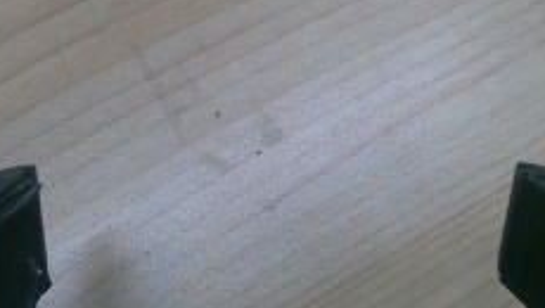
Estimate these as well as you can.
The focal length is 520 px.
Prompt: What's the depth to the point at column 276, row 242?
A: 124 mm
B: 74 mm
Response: A: 124 mm

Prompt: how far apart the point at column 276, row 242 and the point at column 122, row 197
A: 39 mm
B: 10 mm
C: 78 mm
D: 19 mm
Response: A: 39 mm

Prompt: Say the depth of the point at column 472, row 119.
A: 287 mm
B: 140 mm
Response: B: 140 mm

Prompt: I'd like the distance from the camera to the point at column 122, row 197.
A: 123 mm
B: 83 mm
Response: A: 123 mm

